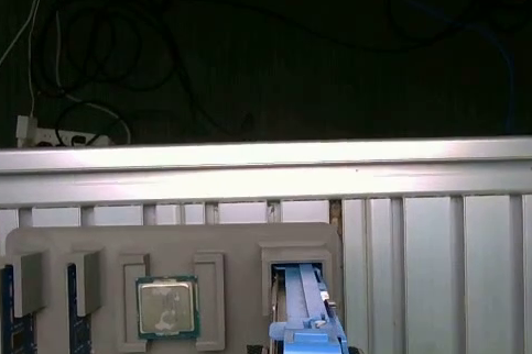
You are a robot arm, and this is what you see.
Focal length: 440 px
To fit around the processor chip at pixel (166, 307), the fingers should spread 1.4 in.
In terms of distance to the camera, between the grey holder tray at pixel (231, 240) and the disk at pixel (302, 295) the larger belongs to the grey holder tray.
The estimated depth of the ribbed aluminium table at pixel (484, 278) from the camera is 11.3 in.
